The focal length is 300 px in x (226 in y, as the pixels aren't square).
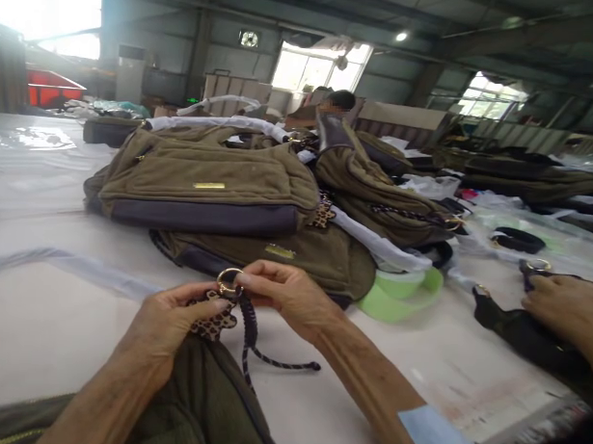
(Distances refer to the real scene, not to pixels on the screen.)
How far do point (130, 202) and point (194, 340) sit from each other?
0.231 metres

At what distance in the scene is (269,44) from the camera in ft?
20.376

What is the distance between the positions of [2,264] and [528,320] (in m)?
0.754

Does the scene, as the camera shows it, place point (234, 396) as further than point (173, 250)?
No

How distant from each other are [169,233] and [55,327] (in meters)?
0.188

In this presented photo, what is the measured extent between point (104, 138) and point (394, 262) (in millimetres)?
1063

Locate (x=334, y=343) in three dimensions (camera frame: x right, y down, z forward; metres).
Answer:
(0.029, 0.147, 0.326)

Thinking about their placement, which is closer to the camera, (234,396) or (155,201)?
(234,396)

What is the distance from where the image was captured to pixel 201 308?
28.8 cm

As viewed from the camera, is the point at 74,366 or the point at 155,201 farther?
the point at 155,201

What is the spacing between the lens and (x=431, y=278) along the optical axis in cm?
60.5

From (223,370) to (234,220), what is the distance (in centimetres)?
21.1

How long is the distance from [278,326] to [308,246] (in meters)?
0.147

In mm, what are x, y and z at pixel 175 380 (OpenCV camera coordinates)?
(-110, 188, 283)

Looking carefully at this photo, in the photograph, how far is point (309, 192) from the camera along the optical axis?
0.452 metres

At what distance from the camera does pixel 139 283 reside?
377 millimetres

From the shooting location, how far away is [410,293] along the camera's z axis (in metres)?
0.579

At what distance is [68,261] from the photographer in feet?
1.264

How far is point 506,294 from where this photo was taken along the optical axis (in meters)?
0.690

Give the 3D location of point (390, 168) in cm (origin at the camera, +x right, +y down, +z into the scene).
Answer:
(38.6, -31.2, 140.8)

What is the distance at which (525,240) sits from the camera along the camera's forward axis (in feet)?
3.173
